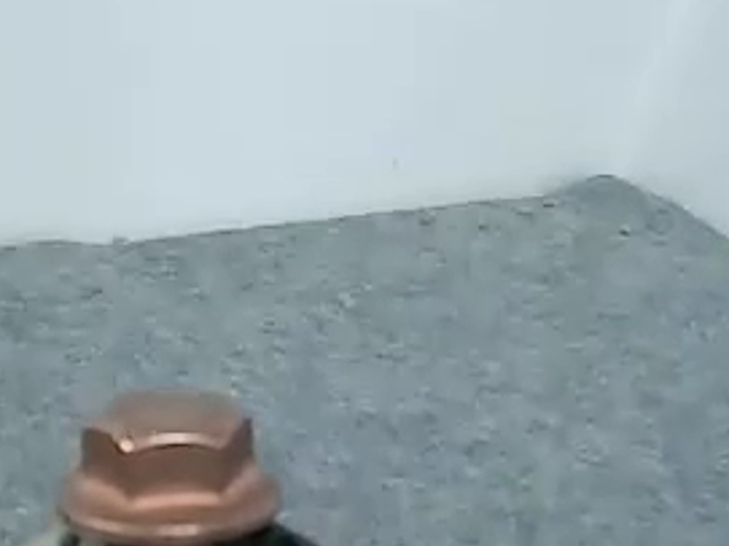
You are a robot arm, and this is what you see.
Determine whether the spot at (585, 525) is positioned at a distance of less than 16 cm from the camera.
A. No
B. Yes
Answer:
A
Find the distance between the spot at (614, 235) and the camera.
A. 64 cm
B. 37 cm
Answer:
A
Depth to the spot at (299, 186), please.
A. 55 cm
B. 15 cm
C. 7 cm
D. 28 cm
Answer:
A
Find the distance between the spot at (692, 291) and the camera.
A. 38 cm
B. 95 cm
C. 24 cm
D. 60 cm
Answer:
D
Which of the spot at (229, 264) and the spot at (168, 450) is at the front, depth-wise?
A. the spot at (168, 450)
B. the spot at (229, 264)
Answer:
A
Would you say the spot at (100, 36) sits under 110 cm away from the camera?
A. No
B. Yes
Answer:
B
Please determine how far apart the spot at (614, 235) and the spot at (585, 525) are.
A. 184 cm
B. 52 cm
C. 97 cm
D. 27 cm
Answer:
D
